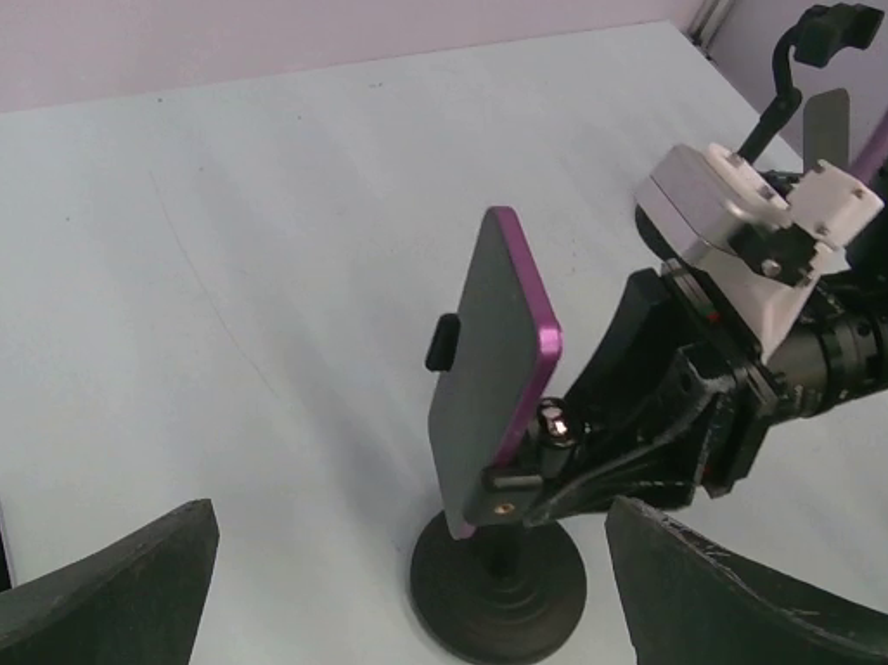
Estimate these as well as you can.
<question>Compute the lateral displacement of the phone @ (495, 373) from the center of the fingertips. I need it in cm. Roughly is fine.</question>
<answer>right: 3 cm</answer>
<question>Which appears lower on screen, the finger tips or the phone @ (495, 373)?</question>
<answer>the finger tips</answer>
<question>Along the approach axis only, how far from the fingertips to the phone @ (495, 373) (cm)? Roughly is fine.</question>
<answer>roughly 10 cm</answer>
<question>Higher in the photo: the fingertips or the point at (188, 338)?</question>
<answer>the point at (188, 338)</answer>
